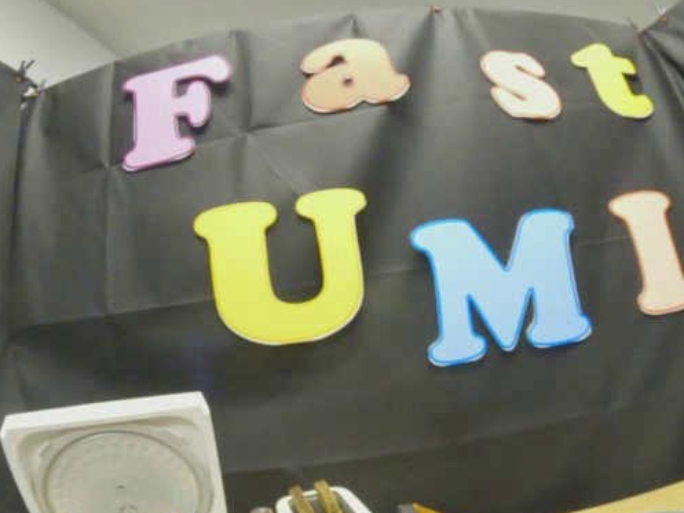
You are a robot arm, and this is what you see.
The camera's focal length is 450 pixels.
Operator: The surface at (430, 54) from the surface at (328, 231), distance (millimeters)? Leave out the unit.
Robot: 604
Operator: What's the range from the camera to the surface at (430, 54) (millimeters)? Leave out the unit.
Robot: 1007
Operator: dist the surface at (183, 59) to the surface at (168, 179) (millimeters)? Leave out the unit.
Robot: 457
Operator: Could you tell me how far apart the surface at (654, 370) and the surface at (30, 73) really are (millimeters)? Leave out the unit.
Robot: 2088
Operator: What depth does the camera see the surface at (654, 370) at (millimeters)? Leave out the unit.
Robot: 805
Operator: Figure out whether the surface at (328, 231) or the surface at (183, 59) is nearer the camera.
Robot: surface at (328, 231)
